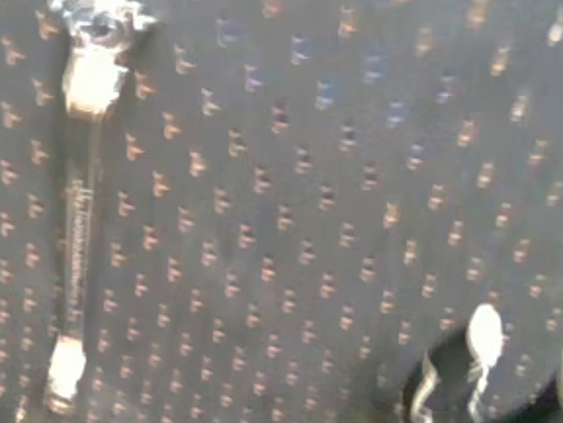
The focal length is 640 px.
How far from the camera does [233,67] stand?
0.749 feet

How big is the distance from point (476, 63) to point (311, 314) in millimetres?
120

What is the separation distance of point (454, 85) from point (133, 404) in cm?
21.4

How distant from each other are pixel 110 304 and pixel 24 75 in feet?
0.361

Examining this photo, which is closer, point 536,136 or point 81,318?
point 536,136

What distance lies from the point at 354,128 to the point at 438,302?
85 millimetres

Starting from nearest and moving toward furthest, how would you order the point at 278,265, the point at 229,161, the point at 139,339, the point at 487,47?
the point at 487,47 < the point at 229,161 < the point at 278,265 < the point at 139,339

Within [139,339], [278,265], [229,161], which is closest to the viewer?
[229,161]

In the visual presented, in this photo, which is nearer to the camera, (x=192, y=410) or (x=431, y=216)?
(x=431, y=216)

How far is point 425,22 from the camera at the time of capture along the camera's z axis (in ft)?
0.713

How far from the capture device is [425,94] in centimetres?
22.8

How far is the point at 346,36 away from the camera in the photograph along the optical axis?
221mm

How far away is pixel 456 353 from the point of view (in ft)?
0.716

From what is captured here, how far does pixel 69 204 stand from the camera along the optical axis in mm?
257

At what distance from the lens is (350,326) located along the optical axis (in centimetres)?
28.1

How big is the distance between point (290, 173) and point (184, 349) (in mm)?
106

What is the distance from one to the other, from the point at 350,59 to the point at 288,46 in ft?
0.071

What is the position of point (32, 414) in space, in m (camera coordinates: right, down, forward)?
(-0.136, 0.111, 0.325)

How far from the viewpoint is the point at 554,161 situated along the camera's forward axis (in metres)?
0.237

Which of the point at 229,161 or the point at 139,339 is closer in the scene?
the point at 229,161

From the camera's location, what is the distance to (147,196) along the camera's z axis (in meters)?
0.257

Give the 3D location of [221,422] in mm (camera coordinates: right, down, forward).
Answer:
(-31, 108, 317)

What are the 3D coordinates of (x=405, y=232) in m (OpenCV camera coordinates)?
(0.047, 0.009, 0.256)
